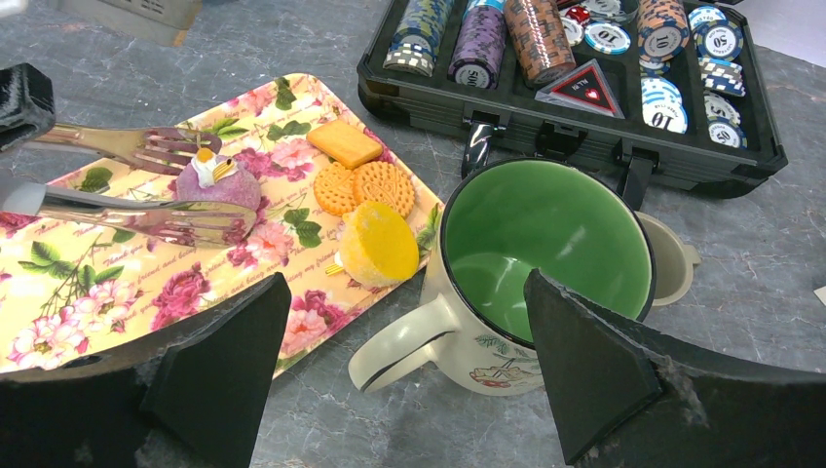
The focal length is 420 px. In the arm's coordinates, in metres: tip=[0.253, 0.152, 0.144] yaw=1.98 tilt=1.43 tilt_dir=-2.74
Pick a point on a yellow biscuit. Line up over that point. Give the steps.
Yellow biscuit: at (383, 184)
Where the gripper would land: (400, 322)
Error right in the picture ≈ -0.010 m
Error up in the picture ≈ 0.125 m
Picture right, in the arm's axes = (cos(yaw), sin(yaw)) = (cos(1.98), sin(1.98)) = (-0.398, 0.917)
Picture up, in the arm's axes = (-sin(yaw), cos(yaw)) = (-0.917, -0.398)
Move = error right × picture right + error up × picture up = -0.010 × (-0.398, 0.917) + 0.125 × (-0.917, -0.398) = (-0.111, -0.059) m
Goal = tip + move = (0.253, 0.152) + (-0.111, -0.059) = (0.142, 0.093) m
Distance to move = √((-0.111)² + (-0.059)²) = 0.126 m
Lined up before moving (within 0.02 m)? 0.126 ≥ 0.02, so no
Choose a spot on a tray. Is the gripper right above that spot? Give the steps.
Tray: at (98, 285)
Where the gripper would land: (400, 322)
Error right in the picture ≈ -0.193 m
Error up in the picture ≈ 0.050 m
Picture right, in the arm's axes = (cos(yaw), sin(yaw)) = (cos(1.98), sin(1.98)) = (-0.398, 0.917)
Picture up, in the arm's axes = (-sin(yaw), cos(yaw)) = (-0.917, -0.398)
Move = error right × picture right + error up × picture up = -0.193 × (-0.398, 0.917) + 0.050 × (-0.917, -0.398) = (0.031, -0.197) m
Goal = tip + move = (0.253, 0.152) + (0.031, -0.197) = (0.284, -0.045) m
Distance to move = √(0.031² + (-0.197)²) = 0.199 m
Lined up (within 0.02 m)? 0.199 ≥ 0.02, so no
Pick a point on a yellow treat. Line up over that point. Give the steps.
Yellow treat: at (336, 136)
Where the gripper would land: (400, 322)
Error right in the picture ≈ -0.048 m
Error up in the picture ≈ 0.173 m
Picture right, in the arm's axes = (cos(yaw), sin(yaw)) = (cos(1.98), sin(1.98)) = (-0.398, 0.917)
Picture up, in the arm's axes = (-sin(yaw), cos(yaw)) = (-0.917, -0.398)
Move = error right × picture right + error up × picture up = -0.048 × (-0.398, 0.917) + 0.173 × (-0.917, -0.398) = (-0.140, -0.113) m
Goal = tip + move = (0.253, 0.152) + (-0.140, -0.113) = (0.113, 0.039) m
Distance to move = √((-0.140)² + (-0.113)²) = 0.180 m
Lined up before moving (within 0.02 m)? 0.180 ≥ 0.02, so no
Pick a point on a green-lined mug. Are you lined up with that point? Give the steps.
Green-lined mug: at (532, 216)
Where the gripper would land: (400, 322)
Error right in the picture ≈ 0.080 m
Error up in the picture ≈ 0.076 m
Picture right, in the arm's axes = (cos(yaw), sin(yaw)) = (cos(1.98), sin(1.98)) = (-0.398, 0.917)
Picture up, in the arm's axes = (-sin(yaw), cos(yaw)) = (-0.917, -0.398)
Move = error right × picture right + error up × picture up = 0.080 × (-0.398, 0.917) + 0.076 × (-0.917, -0.398) = (-0.102, 0.043) m
Goal = tip + move = (0.253, 0.152) + (-0.102, 0.043) = (0.151, 0.195) m
Distance to move = √((-0.102)² + 0.043²) = 0.111 m
Lined up (within 0.02 m)? 0.111 ≥ 0.02, so no
